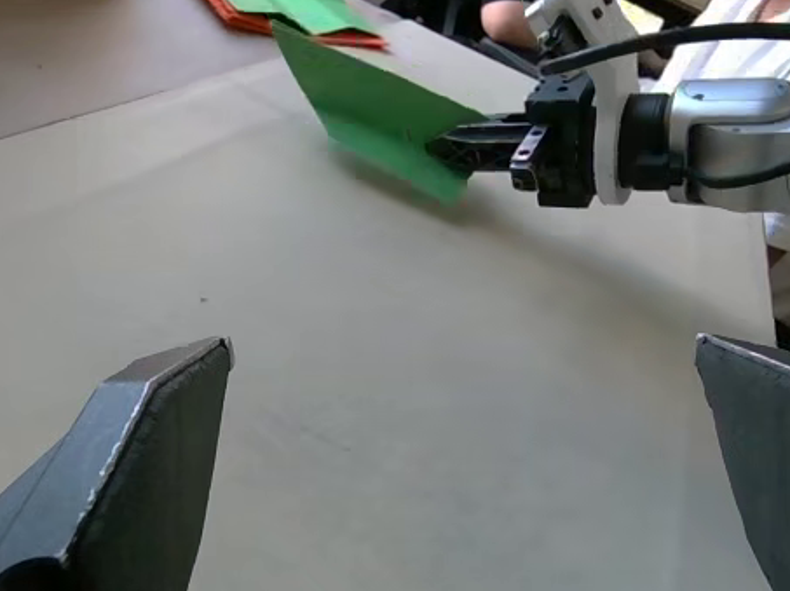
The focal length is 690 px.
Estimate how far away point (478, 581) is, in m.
0.216
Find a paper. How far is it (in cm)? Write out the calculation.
Pixel: (382, 117)
Edge pixels: (351, 149), (385, 72)
Span in pixels = sqrt((385 - 351)^2 + (149 - 72)^2) = 84 px
True span ≈ 4.9 cm
Depth = focal length * true span / span in pixels = 690 * 4.9 / 84 = 40.3 cm
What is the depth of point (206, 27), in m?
0.530
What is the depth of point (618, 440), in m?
0.288
